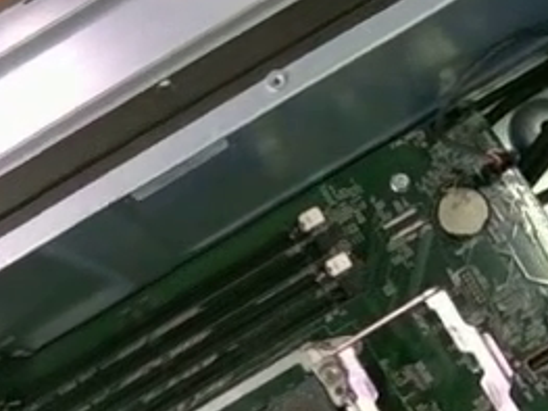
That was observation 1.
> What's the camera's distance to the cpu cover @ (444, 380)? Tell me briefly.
Roughly 32.2 centimeters from the viewpoint.
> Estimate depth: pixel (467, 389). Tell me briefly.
Roughly 32.1 centimeters.
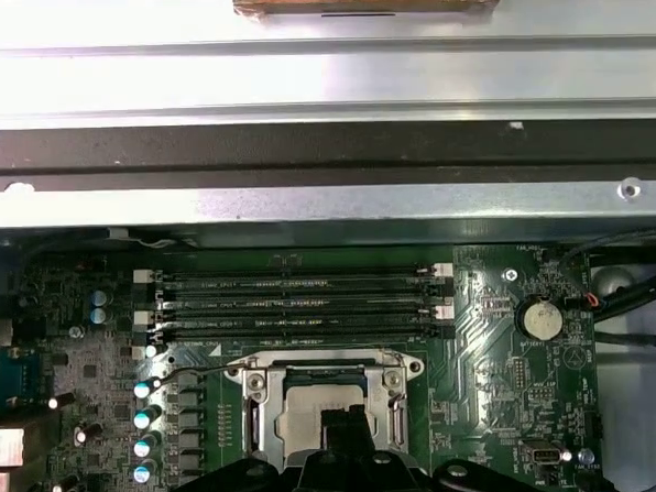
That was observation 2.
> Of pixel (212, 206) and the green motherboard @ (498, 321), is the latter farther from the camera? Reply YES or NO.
YES
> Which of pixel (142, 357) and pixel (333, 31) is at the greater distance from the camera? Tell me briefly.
Probably pixel (333, 31).
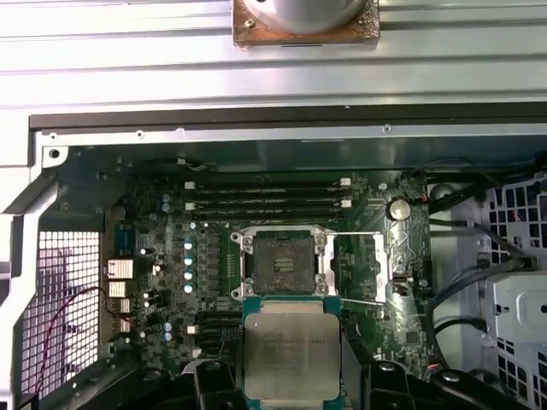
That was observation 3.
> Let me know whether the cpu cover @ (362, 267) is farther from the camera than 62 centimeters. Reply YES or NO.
NO
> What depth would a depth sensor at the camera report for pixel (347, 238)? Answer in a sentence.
It's roughly 33.0 centimeters from the lens.
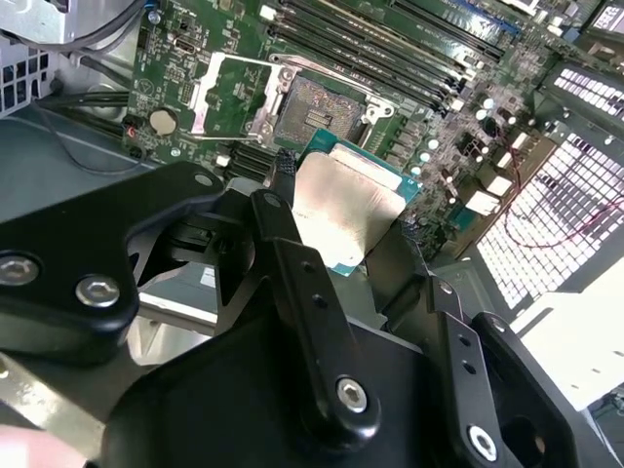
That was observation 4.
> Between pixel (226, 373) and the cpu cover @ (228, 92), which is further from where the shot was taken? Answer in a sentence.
The cpu cover @ (228, 92), it's more distant.
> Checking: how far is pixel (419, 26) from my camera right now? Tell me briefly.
26.5 centimeters, roughly.
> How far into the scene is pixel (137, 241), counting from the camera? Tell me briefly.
Roughly 8.2 centimeters from the viewpoint.
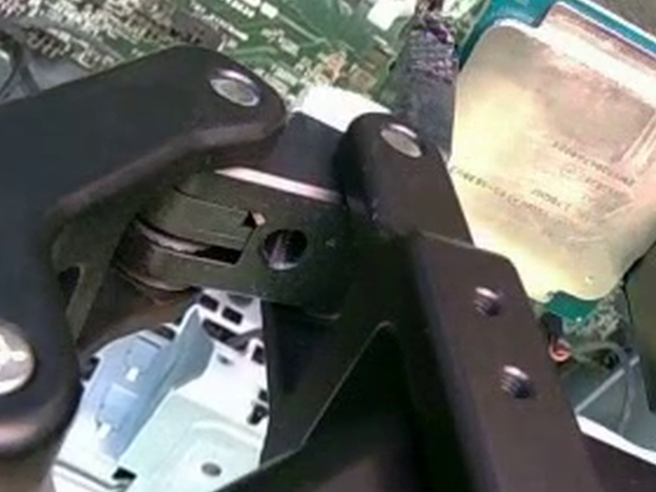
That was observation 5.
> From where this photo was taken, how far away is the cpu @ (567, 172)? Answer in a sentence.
The camera is 14.2 centimeters from the cpu @ (567, 172).
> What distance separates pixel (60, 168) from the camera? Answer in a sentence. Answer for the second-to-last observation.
I'd estimate 27.9 centimeters.
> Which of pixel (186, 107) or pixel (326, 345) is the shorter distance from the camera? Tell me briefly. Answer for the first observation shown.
Going with pixel (186, 107).
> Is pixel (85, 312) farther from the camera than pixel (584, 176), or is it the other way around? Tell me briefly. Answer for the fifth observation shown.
Pixel (584, 176), by depth.
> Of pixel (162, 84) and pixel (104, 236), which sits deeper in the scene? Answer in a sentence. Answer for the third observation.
The farther one is pixel (162, 84).
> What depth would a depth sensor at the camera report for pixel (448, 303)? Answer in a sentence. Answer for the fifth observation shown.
I'd estimate 8.3 centimeters.
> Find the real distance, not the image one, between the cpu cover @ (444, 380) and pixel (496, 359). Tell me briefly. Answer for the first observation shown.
Best guess: 2.2 centimeters.
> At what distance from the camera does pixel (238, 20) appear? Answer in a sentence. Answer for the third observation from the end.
Its depth is about 35.9 centimeters.
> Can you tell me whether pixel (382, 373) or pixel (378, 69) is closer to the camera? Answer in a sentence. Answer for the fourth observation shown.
I'd say pixel (382, 373).
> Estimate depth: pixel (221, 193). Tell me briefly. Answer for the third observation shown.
33.4 centimeters from the camera.
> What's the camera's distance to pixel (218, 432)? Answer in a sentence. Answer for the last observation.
It's 28.0 centimeters away.
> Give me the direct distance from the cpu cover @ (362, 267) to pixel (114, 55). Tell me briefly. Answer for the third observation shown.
Best guess: 34.6 centimeters.
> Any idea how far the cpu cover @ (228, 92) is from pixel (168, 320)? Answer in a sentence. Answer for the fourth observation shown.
I'd say 17.6 centimeters.
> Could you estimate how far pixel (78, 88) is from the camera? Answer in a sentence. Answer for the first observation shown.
I'd say 37.5 centimeters.
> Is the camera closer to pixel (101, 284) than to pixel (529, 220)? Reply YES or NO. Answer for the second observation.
NO
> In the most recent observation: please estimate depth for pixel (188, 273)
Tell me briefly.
10.5 centimeters, roughly.
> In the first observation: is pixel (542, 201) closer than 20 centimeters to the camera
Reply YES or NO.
NO
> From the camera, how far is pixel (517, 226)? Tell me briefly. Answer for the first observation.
33.3 centimeters, roughly.
